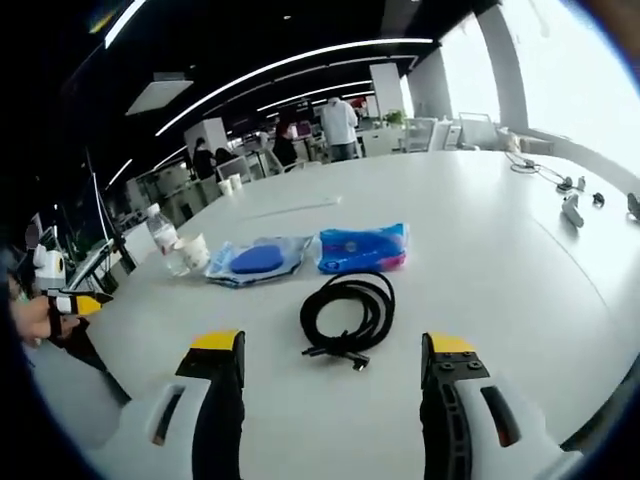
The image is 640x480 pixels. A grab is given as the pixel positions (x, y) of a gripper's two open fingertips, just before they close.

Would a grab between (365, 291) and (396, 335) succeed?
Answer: No

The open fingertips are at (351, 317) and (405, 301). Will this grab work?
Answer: Yes

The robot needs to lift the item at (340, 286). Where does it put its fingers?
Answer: [[352, 317], [405, 302]]

